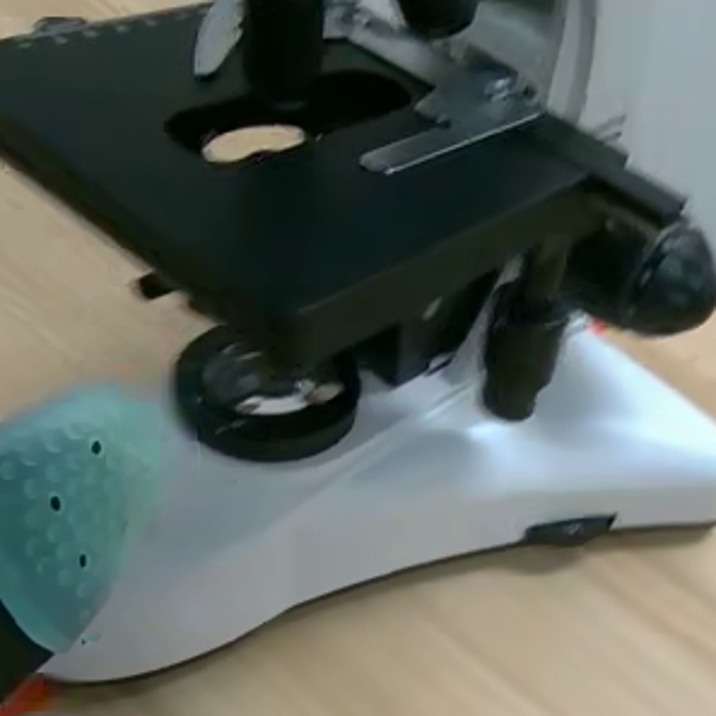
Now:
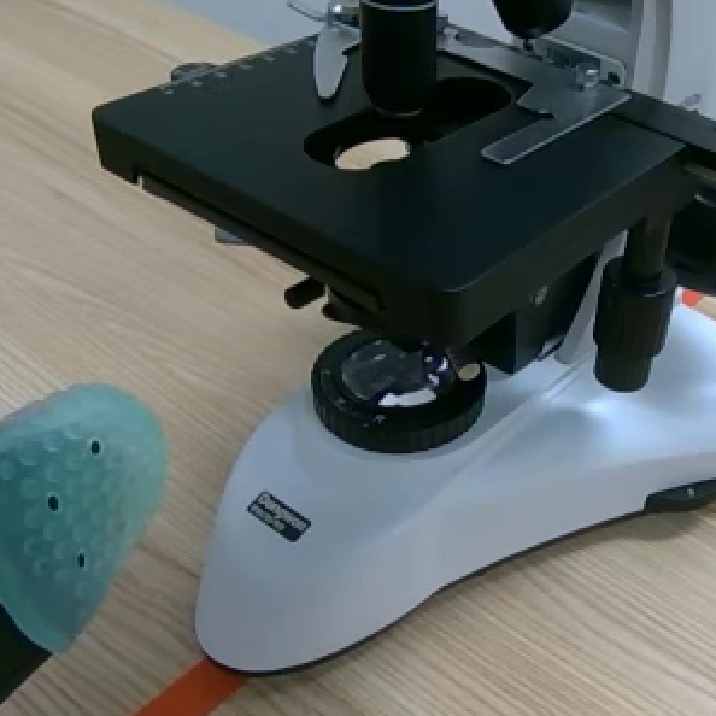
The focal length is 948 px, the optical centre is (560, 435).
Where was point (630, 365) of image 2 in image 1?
[516, 394]
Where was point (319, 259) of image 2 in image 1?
[165, 259]
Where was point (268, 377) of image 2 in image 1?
[146, 353]
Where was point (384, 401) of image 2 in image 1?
[245, 406]
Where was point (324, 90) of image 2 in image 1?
[202, 66]
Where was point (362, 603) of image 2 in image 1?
[199, 620]
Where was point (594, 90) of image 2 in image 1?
[501, 102]
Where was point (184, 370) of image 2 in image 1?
[53, 337]
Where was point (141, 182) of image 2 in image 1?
out of view
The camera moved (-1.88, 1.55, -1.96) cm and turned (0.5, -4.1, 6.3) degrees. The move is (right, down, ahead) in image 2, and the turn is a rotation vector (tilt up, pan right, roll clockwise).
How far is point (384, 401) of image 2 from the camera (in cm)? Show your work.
Same point in image 1: (245, 406)
Lens distortion: small
With the camera's turn undone = (245, 406) rotated by (-0.5, 4.1, -6.3) degrees = (318, 445)
Shift in x = 318 − 384 = -66 px
Pixels from centre = 318 − 560 = -242 px
Depth = (focal length × move right − pixels from centre × move ahead) ÷ shift = (948 × (-1.88) − (-242) × (-1.96)) ÷ (-66) = (-1782.24 − 474.32) ÷ (-66) = -2256.56 ÷ (-66) = 34.2 cm
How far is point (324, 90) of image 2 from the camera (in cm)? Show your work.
Same point in image 1: (202, 66)
Lens distortion: small
With the camera's turn undone = (202, 66) rotated by (-0.5, 4.1, -6.3) degrees = (242, 121)
Shift in x = 242 − 324 = -82 px
Pixels from centre = 242 − 560 = -318 px
Depth = (focal length × move right − pixels from centre × move ahead) ÷ shift = (948 × (-1.88) − (-318) × (-1.96)) ÷ (-82) = (-1782.24 − 623.28) ÷ (-82) = -2405.52 ÷ (-82) = 29.3 cm
